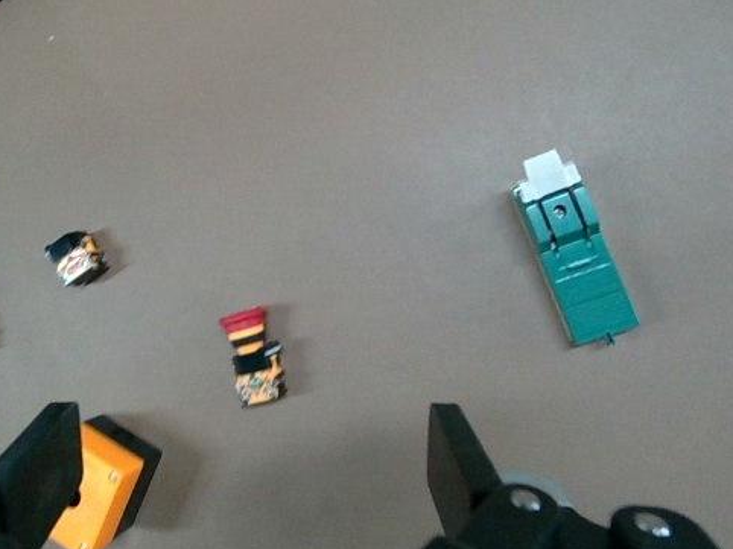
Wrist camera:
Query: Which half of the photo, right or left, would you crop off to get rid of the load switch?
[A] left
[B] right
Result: [B] right
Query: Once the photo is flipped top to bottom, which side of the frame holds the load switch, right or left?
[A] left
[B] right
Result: [B] right
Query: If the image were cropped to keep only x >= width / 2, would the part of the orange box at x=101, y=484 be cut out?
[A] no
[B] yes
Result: [B] yes
